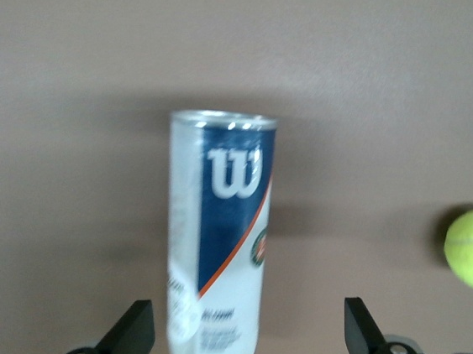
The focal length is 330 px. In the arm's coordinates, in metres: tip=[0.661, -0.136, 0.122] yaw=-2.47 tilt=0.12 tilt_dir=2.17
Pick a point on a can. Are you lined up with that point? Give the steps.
Can: pixel (221, 150)
Where the gripper would land: (255, 247)
Error right in the image ≈ -0.019 m
Error up in the image ≈ 0.071 m
Image right, in the arm's axes = (cos(yaw), sin(yaw)) = (cos(-2.47), sin(-2.47)) = (-0.783, -0.622)
Image up, in the arm's axes = (-sin(yaw), cos(yaw)) = (0.622, -0.783)
Move = error right · image right + error up · image up = -0.019 · (-0.783, -0.622) + 0.071 · (0.622, -0.783) = (0.059, -0.044) m
Goal = tip + move = (0.661, -0.136) + (0.059, -0.044) = (0.720, -0.180) m
Length of the move = √(0.059² + (-0.044)²) = 0.074 m
Lined up (within 0.02 m)? 0.074 ≥ 0.02, so no
